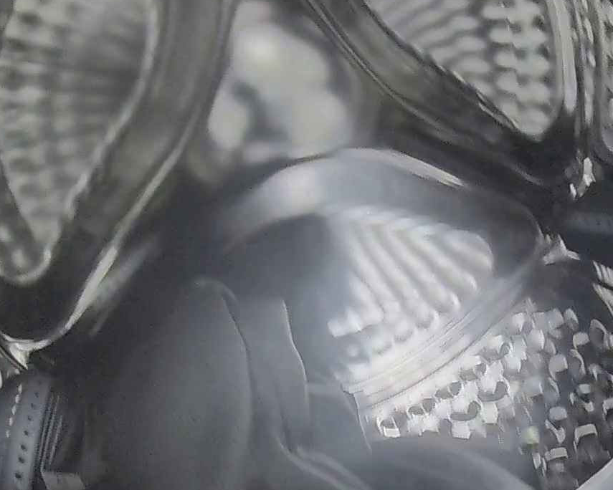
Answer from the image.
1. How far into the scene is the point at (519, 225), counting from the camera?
0.280 metres
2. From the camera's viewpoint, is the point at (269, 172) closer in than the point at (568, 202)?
Yes
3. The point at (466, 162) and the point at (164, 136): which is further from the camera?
The point at (466, 162)
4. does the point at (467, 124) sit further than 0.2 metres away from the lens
Yes
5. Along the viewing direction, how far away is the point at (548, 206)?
0.277 metres
